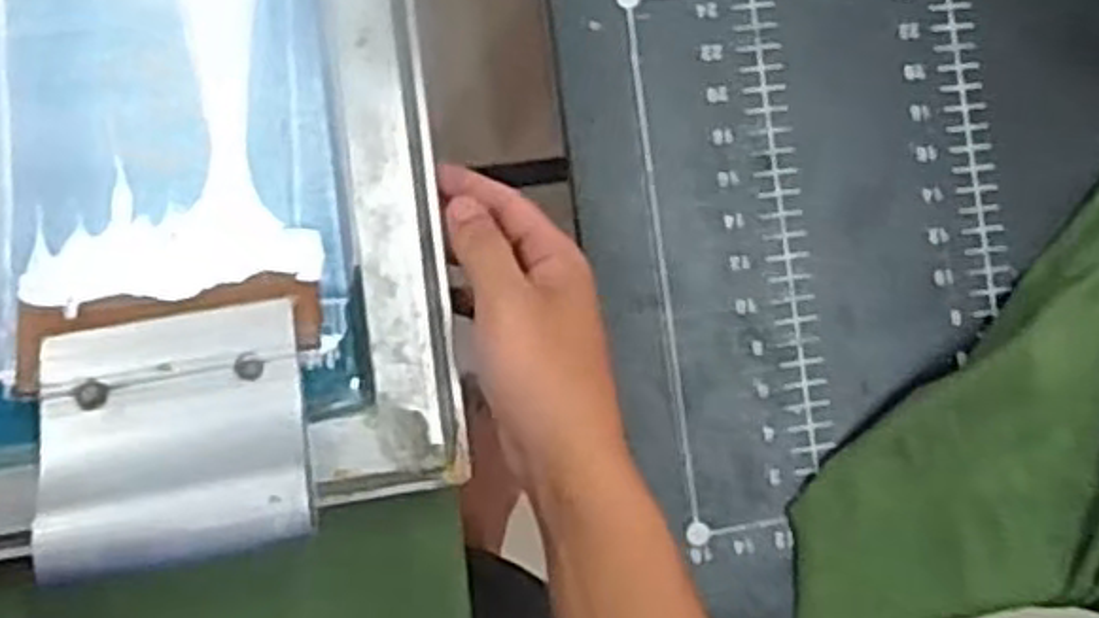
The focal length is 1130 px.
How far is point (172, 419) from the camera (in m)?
0.448
